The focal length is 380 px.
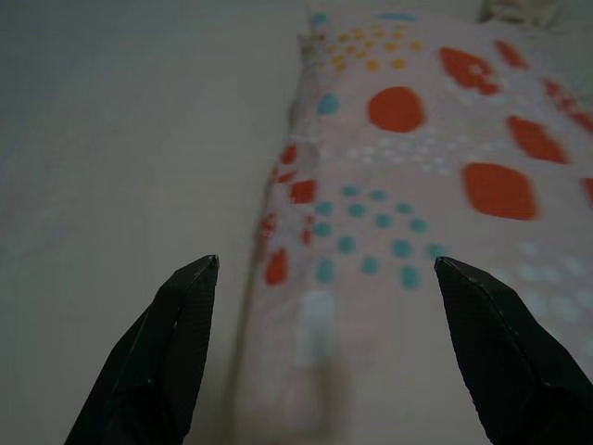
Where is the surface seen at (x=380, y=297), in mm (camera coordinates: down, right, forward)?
(51, 54, 243)

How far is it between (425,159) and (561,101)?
0.664 ft

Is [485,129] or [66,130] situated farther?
[66,130]

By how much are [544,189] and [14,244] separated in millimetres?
493

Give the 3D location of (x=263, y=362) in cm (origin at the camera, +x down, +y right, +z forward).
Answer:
(9.2, -2.1, 23.6)

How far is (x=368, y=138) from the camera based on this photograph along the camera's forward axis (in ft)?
1.101

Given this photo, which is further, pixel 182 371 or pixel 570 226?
pixel 570 226

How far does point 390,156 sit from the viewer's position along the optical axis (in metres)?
0.319

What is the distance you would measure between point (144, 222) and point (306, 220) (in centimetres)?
19.7

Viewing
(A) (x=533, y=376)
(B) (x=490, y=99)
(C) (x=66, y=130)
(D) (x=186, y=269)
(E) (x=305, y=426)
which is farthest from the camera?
(C) (x=66, y=130)

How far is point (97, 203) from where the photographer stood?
408 mm

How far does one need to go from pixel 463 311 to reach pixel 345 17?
0.485 metres

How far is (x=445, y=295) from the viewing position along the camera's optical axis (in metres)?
0.108

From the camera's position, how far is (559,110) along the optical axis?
1.241 ft

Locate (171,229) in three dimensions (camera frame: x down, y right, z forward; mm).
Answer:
(12, -131, 391)

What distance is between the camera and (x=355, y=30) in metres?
0.445

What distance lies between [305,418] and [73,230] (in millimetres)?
311

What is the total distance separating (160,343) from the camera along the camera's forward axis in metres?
0.072

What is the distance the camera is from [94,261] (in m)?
0.364

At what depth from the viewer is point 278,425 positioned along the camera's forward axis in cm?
21.0

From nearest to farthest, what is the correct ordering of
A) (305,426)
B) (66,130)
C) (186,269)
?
1. (186,269)
2. (305,426)
3. (66,130)

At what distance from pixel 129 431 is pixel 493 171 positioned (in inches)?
12.58

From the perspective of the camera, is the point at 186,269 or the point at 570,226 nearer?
the point at 186,269
